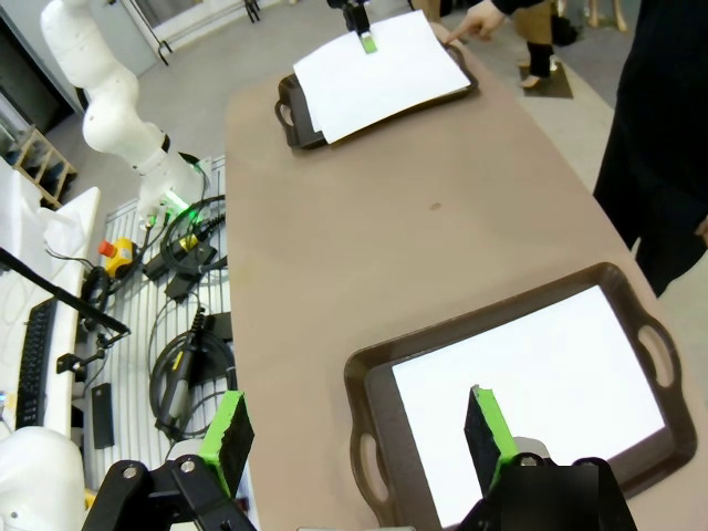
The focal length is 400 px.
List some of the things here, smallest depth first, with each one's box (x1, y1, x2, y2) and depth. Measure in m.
1. white paper sheet: [393, 287, 664, 528]; 0.429 m
2. brown tray: [344, 263, 697, 531]; 0.478 m
3. white paper sheet: [294, 11, 469, 143]; 0.751 m
4. black keyboard: [15, 299, 58, 429]; 0.770 m
5. brown tray: [274, 44, 479, 149]; 0.831 m
6. wooden shelf: [13, 127, 76, 209]; 2.579 m

